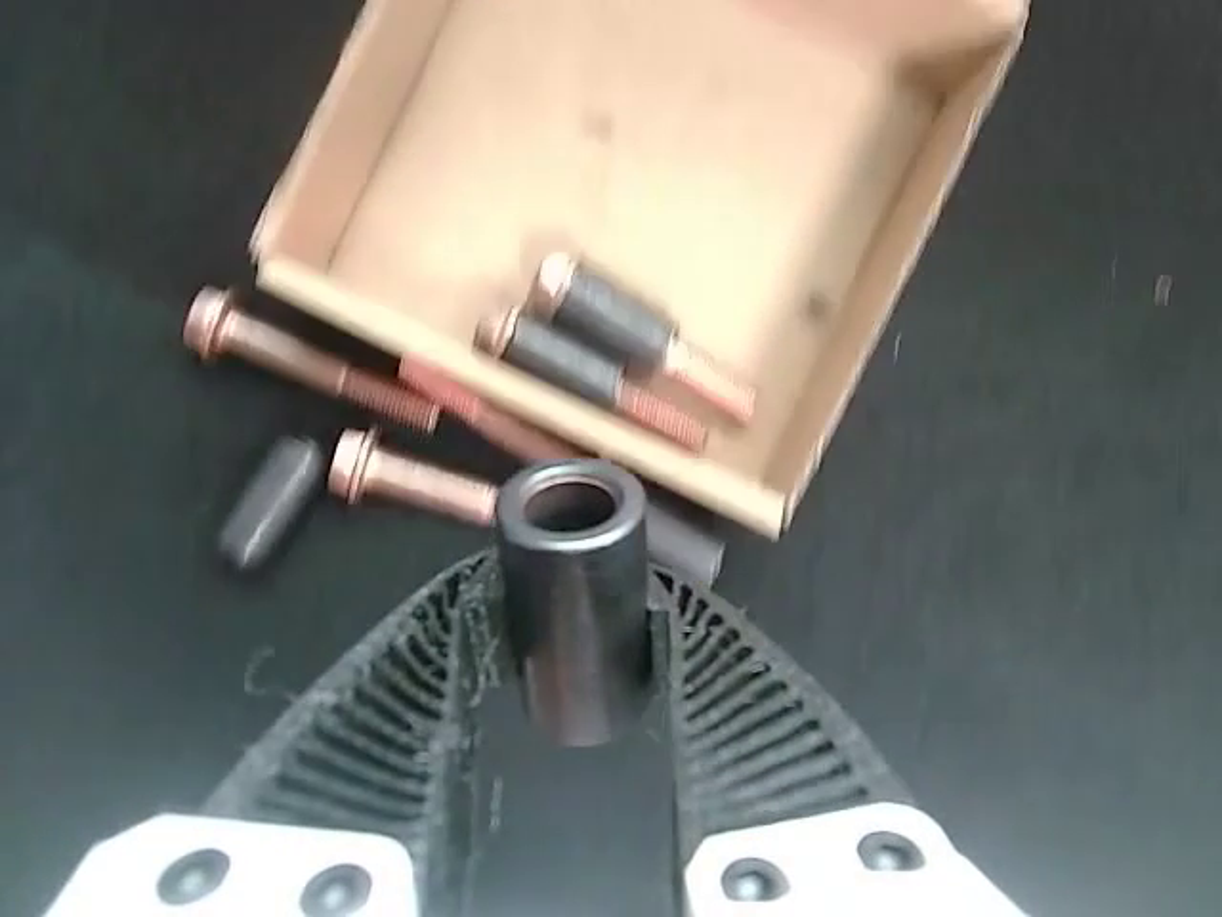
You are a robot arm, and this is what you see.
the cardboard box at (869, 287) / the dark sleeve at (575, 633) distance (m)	0.19
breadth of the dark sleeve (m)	0.02
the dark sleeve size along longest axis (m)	0.04
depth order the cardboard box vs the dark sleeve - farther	cardboard box
